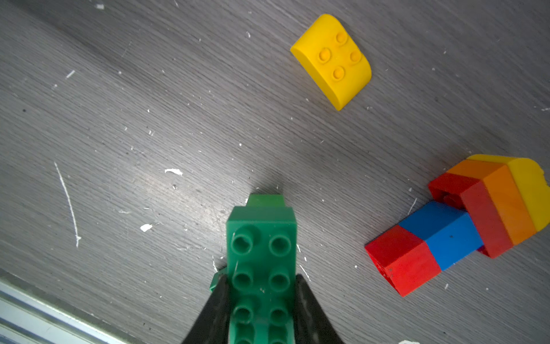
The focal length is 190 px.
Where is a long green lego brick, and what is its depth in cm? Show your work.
Position in the image: (260, 227)
Edges: (227, 269), (295, 269)
Span in pixels = 295 - 227 = 68 px
True span: about 2.9 cm
Distance = focal length * true span / span in pixels = 190 * 2.9 / 68 = 8.1 cm
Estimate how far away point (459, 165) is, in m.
0.164
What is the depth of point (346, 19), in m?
0.154
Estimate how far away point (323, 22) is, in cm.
14.0
